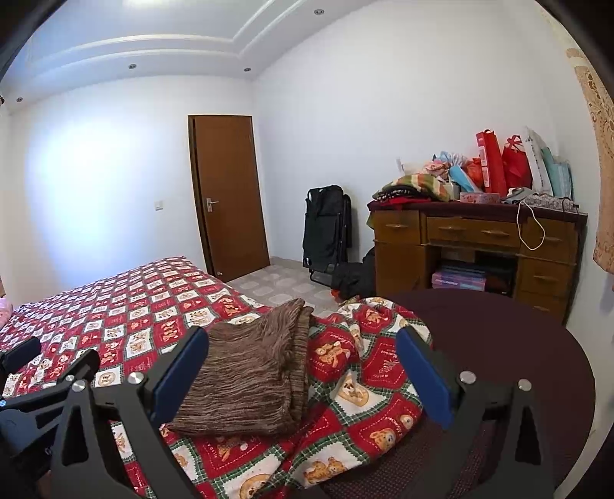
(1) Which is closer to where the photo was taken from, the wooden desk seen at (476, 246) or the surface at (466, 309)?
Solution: The surface at (466, 309)
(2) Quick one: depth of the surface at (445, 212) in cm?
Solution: About 88cm
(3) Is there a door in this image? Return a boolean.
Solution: True
